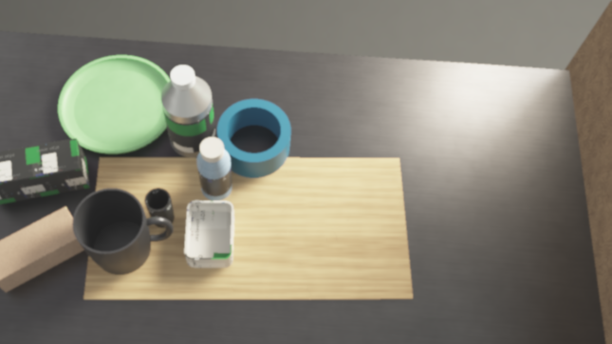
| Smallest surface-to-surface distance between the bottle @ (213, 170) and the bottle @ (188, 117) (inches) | 1.3 |
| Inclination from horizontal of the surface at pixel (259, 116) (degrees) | 90 |
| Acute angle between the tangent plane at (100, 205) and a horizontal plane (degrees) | 88 |
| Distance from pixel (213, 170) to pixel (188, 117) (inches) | 3.1 |
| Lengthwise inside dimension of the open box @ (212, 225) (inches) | 3.2 |
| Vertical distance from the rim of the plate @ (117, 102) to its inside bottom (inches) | 0.4 |
